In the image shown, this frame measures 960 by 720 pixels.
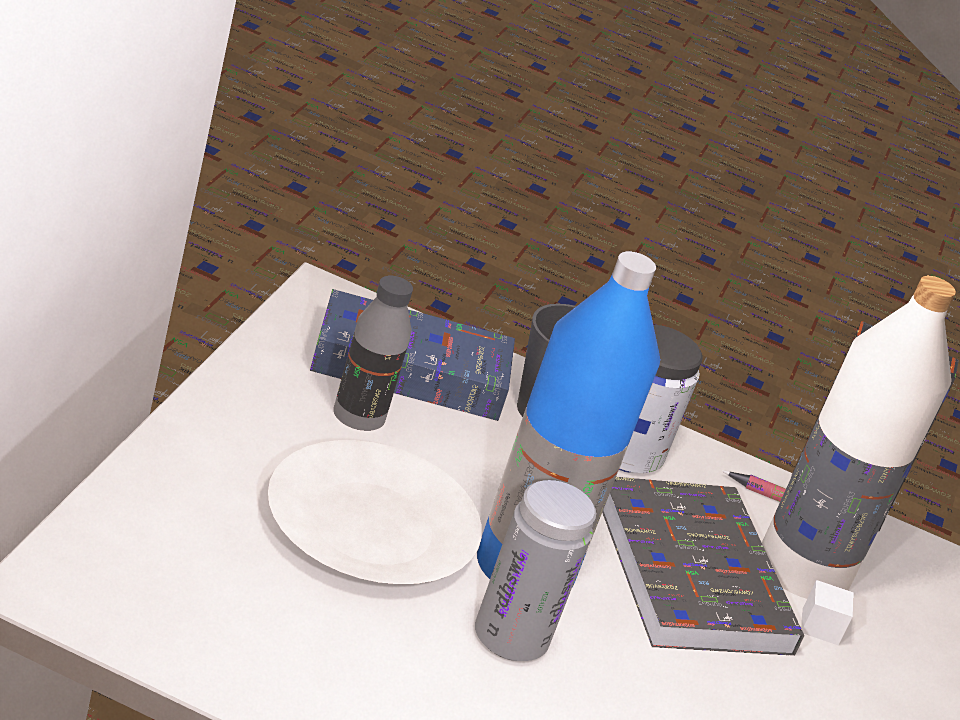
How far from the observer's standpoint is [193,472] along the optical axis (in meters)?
1.581

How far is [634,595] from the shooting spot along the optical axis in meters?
1.600

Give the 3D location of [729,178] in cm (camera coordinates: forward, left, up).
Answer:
(454.1, -60.6, 44.0)

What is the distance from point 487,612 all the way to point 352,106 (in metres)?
2.965

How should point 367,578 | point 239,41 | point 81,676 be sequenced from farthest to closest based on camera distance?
point 239,41, point 367,578, point 81,676

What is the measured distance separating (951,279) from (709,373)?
3.060ft

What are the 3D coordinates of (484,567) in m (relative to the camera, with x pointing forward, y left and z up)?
(1.572, -0.004, -0.174)

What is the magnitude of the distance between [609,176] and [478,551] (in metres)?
2.871

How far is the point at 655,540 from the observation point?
163.2 cm

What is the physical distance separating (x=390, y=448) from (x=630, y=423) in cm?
26.3

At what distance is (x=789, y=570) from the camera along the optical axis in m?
1.656

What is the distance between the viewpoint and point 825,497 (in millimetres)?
1609

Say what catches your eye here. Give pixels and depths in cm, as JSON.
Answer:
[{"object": "box", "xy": [430, 358], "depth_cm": 174.7}, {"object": "bottle", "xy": [583, 399], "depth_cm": 145.0}]

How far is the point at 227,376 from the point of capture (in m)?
1.705

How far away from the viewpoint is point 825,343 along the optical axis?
157.58 inches

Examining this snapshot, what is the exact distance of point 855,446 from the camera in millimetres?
1575

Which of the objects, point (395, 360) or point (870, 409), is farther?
point (395, 360)
